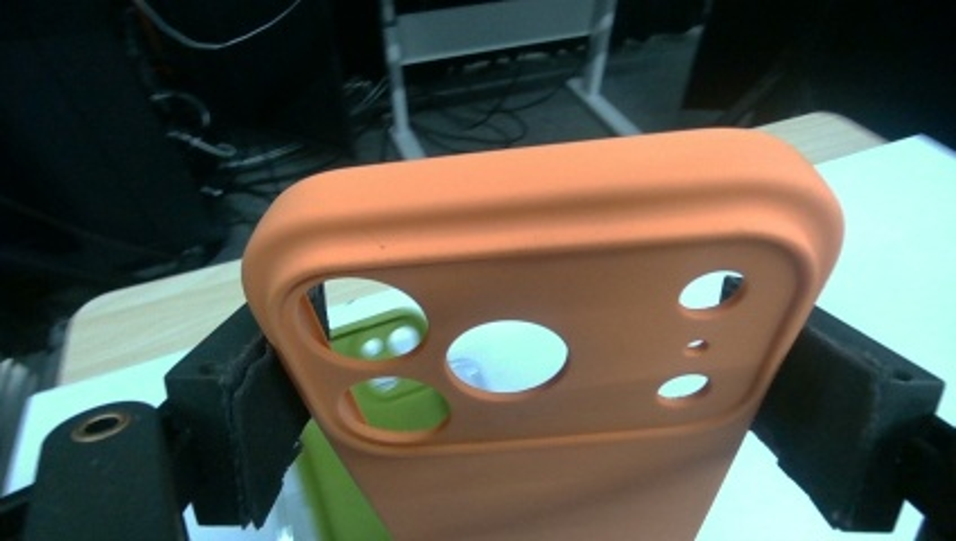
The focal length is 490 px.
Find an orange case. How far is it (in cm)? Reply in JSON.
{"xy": [560, 235], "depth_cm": 5.8}
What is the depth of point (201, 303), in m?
0.388
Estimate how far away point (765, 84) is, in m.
1.394
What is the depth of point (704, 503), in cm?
9.9
